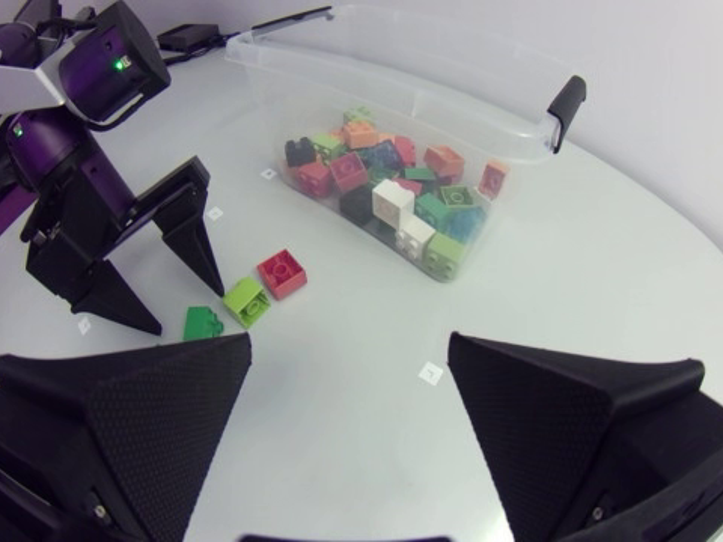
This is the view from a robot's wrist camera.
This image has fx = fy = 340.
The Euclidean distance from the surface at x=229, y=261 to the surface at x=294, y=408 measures 6.3 inches.
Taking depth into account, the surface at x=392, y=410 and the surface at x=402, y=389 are 0.7 inches apart.
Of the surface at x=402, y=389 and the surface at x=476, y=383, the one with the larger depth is the surface at x=402, y=389.
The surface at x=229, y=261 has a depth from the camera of 12.7 inches.
